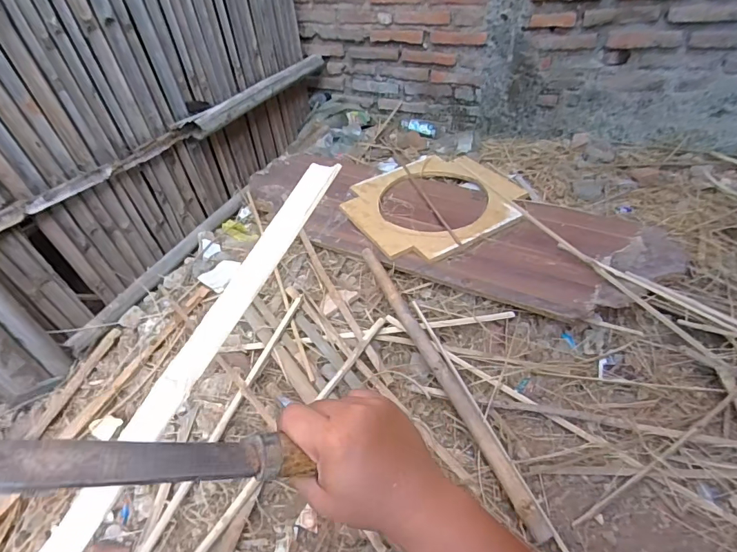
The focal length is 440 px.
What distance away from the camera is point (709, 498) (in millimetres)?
787

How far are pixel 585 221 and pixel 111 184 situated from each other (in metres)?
1.24

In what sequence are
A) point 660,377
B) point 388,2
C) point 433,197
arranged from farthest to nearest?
point 388,2, point 433,197, point 660,377

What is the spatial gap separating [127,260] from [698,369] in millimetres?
1395

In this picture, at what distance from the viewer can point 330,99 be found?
6.102 ft

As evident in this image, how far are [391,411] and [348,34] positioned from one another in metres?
1.68

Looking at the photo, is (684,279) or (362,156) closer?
(684,279)

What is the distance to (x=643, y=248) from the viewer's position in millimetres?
1087

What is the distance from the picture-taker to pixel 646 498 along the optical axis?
78.3 cm

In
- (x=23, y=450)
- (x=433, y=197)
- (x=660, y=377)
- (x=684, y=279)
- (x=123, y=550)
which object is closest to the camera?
(x=23, y=450)

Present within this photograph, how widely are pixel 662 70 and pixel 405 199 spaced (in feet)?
2.93

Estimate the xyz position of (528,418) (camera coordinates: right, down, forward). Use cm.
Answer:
(33.2, 29.4, 91.3)

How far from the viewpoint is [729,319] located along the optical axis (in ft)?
3.12

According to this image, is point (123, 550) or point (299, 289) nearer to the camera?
point (123, 550)

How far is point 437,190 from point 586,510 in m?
0.94

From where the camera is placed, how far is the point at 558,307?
1000 millimetres

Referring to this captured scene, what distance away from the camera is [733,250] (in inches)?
44.18

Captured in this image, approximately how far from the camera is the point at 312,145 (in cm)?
170.2

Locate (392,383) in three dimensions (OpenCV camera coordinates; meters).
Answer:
(0.053, 0.237, 0.976)

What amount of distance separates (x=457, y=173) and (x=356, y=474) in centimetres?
126.0

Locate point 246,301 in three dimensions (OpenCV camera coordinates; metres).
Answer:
(-0.097, 0.021, 0.351)

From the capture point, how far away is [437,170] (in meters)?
1.47

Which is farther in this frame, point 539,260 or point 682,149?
point 682,149
